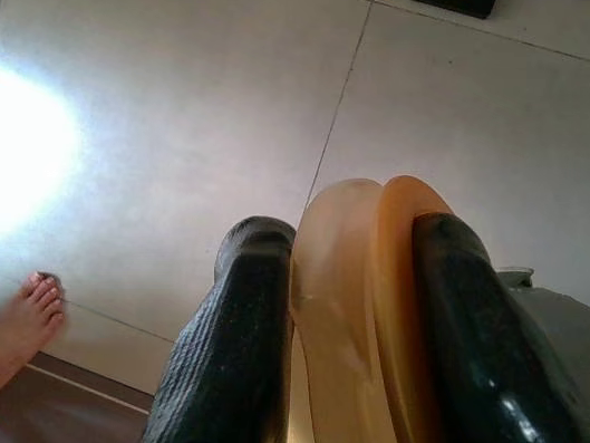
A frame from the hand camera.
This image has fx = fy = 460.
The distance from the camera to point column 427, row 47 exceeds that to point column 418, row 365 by 22.8 inches.
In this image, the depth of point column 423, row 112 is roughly 25.6 inches.
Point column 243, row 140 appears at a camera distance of 27.4 inches.
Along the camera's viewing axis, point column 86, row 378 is 29.9 inches out.
